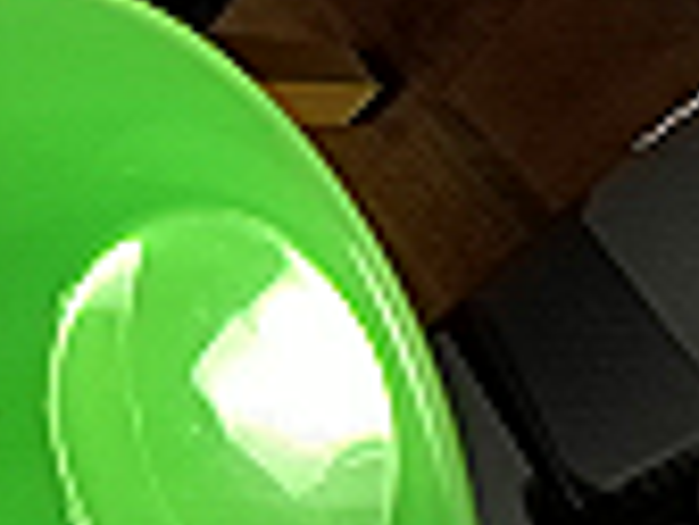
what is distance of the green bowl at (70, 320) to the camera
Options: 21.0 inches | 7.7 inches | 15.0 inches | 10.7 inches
7.7 inches
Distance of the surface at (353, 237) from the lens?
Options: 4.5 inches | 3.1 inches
4.5 inches
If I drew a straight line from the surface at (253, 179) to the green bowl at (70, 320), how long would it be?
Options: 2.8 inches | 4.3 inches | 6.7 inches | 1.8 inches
2.8 inches
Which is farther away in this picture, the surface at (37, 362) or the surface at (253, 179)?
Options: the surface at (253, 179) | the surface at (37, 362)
the surface at (37, 362)
